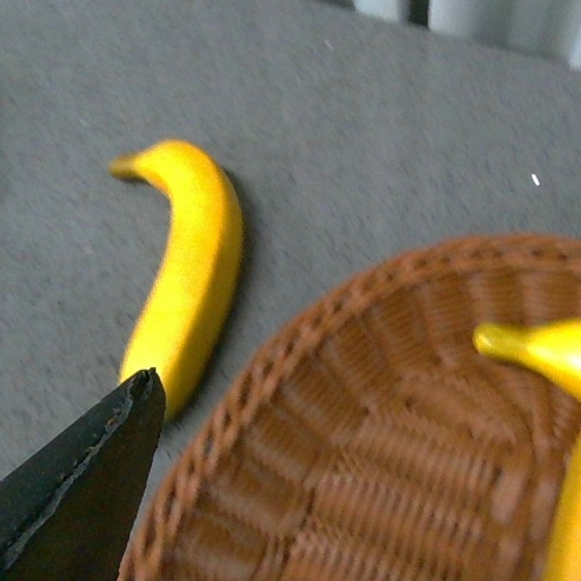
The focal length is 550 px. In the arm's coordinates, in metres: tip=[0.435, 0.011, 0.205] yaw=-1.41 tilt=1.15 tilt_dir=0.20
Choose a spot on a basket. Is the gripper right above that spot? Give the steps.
Basket: at (373, 450)
Where the gripper would land: (382, 537)
Gap right in the picture ≈ -0.002 m
Gap up in the picture ≈ 0.037 m
Picture right, in the arm's axes = (cos(yaw), sin(yaw)) = (cos(-1.41), sin(-1.41)) = (0.160, -0.987)
Picture up, in the arm's axes = (-sin(yaw), cos(yaw)) = (0.987, 0.160)
Move = gap right * picture right + gap up * picture up = -0.002 * (0.160, -0.987) + 0.037 * (0.987, 0.160) = (0.036, 0.008) m
Goal = tip + move = (0.435, 0.011) + (0.036, 0.008) = (0.471, 0.019) m
Distance to move = sqrt(0.036^2 + 0.008^2) = 0.037 m
Lined up (within 0.02 m)? 0.037 >= 0.02, so no
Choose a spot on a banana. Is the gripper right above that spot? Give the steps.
Banana: at (177, 331)
Where the gripper would land: (382, 537)
Gap right in the picture ≈ -0.098 m
Gap up in the picture ≈ 0.090 m
Picture right, in the arm's axes = (cos(yaw), sin(yaw)) = (cos(-1.41), sin(-1.41)) = (0.160, -0.987)
Picture up, in the arm's axes = (-sin(yaw), cos(yaw)) = (0.987, 0.160)
Move = gap right * picture right + gap up * picture up = -0.098 * (0.160, -0.987) + 0.090 * (0.987, 0.160) = (0.073, 0.111) m
Goal = tip + move = (0.435, 0.011) + (0.073, 0.111) = (0.508, 0.122) m
Distance to move = sqrt(0.073^2 + 0.111^2) = 0.133 m
Lined up (within 0.02 m)? 0.133 >= 0.02, so no
